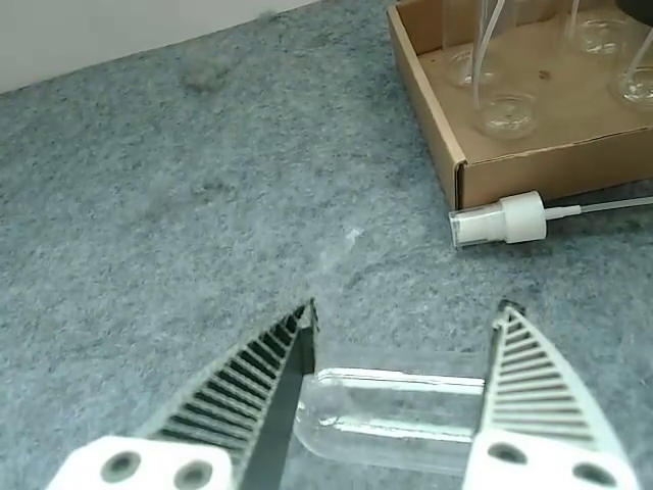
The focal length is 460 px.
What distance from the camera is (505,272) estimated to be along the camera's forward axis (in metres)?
0.216

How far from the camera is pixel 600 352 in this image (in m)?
0.187

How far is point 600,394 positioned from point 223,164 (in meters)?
0.240

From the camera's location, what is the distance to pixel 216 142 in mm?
318

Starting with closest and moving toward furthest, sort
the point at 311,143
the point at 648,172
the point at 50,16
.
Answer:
the point at 648,172, the point at 311,143, the point at 50,16

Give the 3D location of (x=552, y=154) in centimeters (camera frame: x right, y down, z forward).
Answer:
(9.9, -3.9, 20.3)

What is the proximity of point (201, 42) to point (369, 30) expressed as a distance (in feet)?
0.490

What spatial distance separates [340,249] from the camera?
0.800 feet

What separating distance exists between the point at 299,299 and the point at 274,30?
0.852 feet

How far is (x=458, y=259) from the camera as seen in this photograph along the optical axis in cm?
22.5

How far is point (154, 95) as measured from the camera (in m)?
0.369

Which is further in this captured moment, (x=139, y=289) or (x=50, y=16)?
(x=50, y=16)

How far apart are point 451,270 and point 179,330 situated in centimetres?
14.0

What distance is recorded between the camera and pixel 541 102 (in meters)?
0.271

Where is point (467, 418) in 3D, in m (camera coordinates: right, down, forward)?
(0.057, 0.069, 0.184)

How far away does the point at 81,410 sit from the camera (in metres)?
0.223

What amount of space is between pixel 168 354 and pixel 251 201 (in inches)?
3.91

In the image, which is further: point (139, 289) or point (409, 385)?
point (139, 289)

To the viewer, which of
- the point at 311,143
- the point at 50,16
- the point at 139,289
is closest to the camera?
the point at 139,289

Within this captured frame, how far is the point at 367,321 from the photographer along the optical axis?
0.217 meters

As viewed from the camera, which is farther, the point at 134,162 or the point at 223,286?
the point at 134,162

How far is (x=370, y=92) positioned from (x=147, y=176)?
0.530 feet

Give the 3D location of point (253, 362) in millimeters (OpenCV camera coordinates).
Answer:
(-16, 27, 104)
